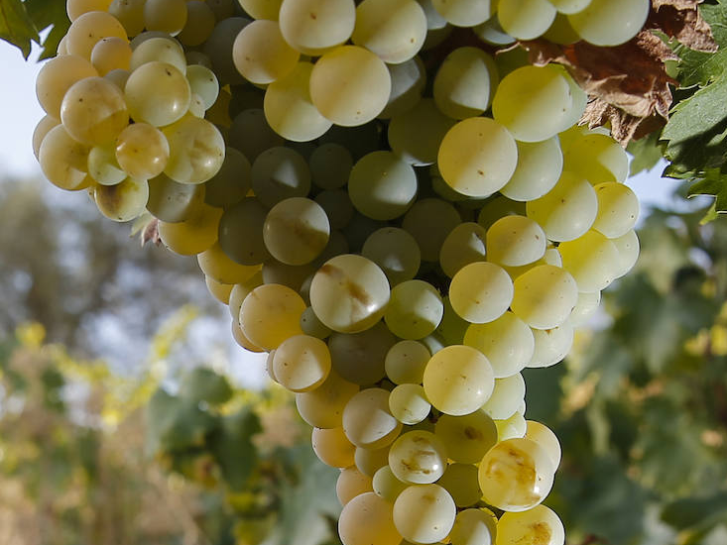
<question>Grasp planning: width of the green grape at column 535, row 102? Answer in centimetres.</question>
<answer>1.8 cm</answer>
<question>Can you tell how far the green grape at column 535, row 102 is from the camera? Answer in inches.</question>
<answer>11.2 in</answer>
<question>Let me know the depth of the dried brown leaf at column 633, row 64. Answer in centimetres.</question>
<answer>31.2 cm</answer>
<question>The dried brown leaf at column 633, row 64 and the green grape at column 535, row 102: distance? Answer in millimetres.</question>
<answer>38 mm</answer>
